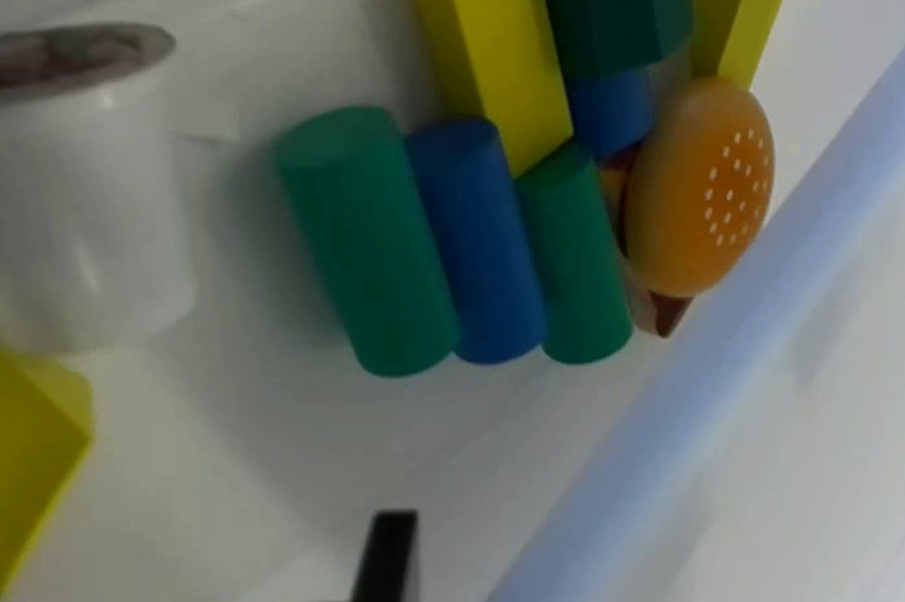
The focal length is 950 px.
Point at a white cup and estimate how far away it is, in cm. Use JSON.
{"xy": [35, 157], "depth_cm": 14.6}
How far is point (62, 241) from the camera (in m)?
0.156
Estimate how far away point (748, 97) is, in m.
0.302
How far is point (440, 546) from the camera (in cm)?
31.2
